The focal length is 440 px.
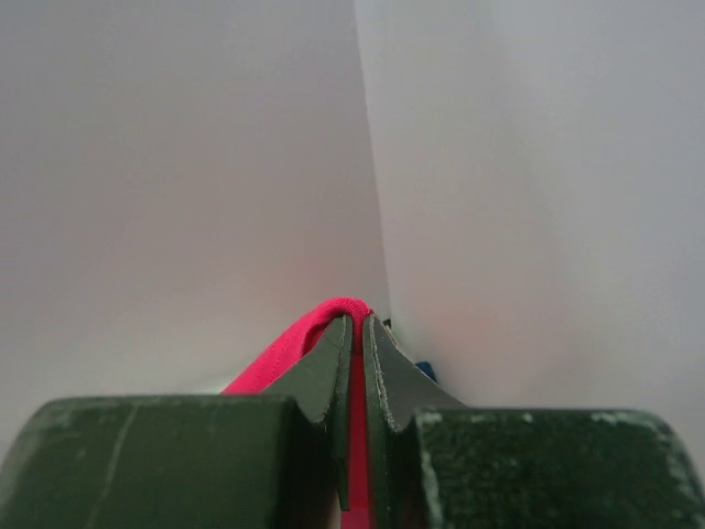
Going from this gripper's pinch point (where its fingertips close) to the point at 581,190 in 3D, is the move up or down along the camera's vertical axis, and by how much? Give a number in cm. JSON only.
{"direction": "up", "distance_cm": 8.3}

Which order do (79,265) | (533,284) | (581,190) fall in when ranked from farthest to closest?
(79,265), (533,284), (581,190)

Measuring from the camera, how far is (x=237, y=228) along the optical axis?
0.776m

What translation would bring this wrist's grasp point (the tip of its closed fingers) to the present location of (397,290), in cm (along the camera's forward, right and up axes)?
(76.4, 7.6, -2.2)

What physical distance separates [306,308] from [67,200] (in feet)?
1.546

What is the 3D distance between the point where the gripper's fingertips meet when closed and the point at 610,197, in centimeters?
26.6

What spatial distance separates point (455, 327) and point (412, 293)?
0.529 ft

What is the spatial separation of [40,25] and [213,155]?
0.845 feet

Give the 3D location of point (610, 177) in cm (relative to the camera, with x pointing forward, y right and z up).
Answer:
(31.6, 18.4, 6.9)

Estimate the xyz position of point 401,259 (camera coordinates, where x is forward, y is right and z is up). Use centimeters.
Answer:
(82.7, 7.6, 2.2)

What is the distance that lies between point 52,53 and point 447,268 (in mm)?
598

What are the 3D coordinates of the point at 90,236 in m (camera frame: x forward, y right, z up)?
(0.686, -0.432, 0.056)

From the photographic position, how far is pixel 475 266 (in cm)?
55.4

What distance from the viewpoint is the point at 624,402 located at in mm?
376

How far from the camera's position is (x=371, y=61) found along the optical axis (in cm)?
65.8

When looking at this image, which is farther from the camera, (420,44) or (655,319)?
(420,44)

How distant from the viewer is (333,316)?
140mm

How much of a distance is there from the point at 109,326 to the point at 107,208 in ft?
0.753

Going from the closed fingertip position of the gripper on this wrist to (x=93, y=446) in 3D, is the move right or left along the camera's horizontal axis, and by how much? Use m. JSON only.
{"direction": "left", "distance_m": 0.018}

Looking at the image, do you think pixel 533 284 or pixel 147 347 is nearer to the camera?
pixel 533 284

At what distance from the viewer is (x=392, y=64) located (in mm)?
592

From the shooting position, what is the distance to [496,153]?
1.432 ft

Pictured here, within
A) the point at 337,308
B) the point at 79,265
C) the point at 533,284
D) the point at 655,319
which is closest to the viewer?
the point at 337,308

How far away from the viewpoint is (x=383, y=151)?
73.4cm

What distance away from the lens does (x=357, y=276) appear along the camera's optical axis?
93.7 centimetres

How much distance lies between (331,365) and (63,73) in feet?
2.203

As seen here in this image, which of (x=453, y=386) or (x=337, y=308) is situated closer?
(x=337, y=308)
